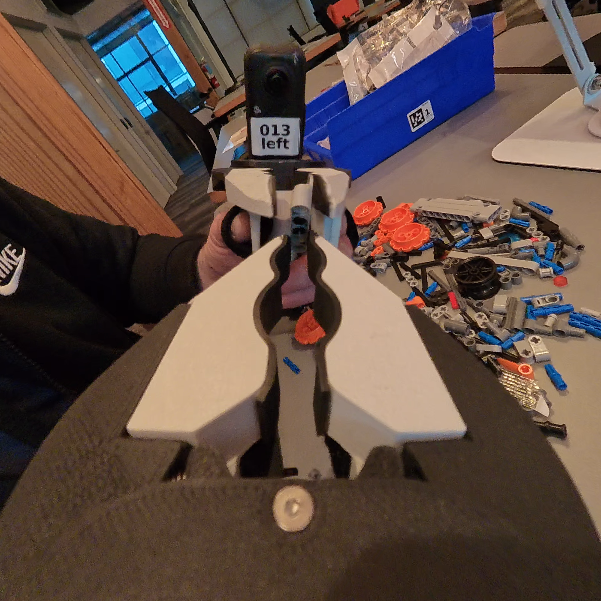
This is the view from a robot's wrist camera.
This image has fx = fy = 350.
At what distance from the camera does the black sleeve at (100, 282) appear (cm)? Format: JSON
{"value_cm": 39.4}
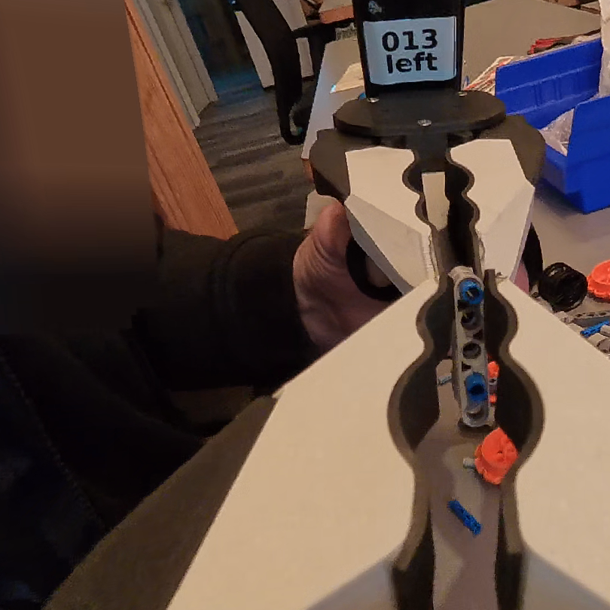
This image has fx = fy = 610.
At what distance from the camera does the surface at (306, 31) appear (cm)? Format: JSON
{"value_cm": 204.6}
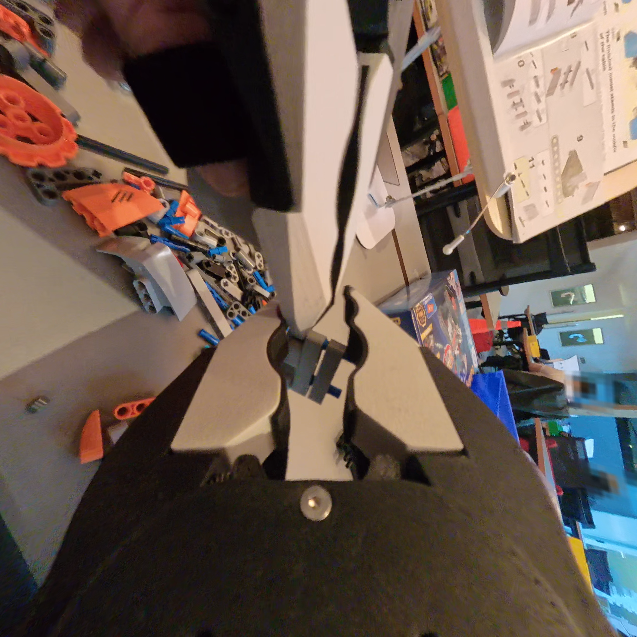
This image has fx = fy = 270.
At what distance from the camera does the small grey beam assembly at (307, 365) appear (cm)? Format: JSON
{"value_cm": 12.5}
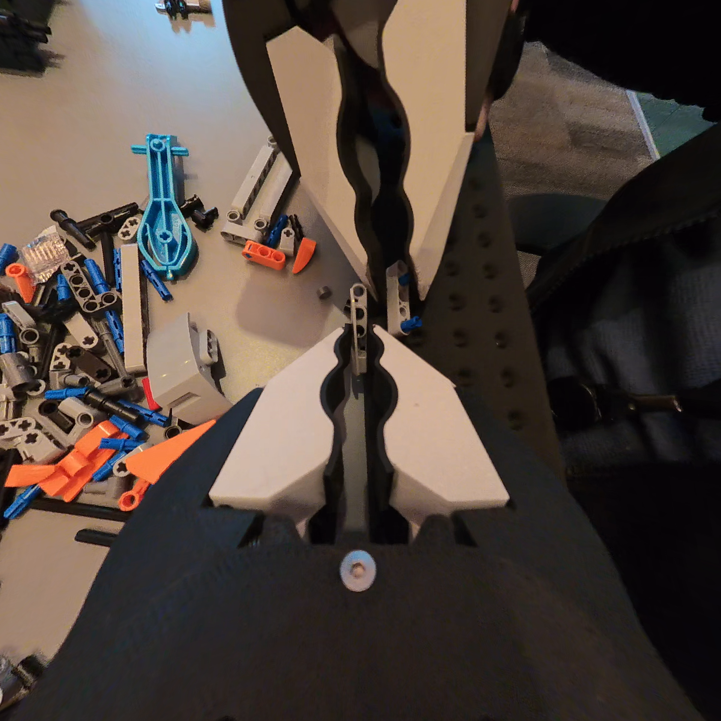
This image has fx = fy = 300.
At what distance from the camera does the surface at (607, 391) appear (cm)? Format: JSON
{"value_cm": 15.7}
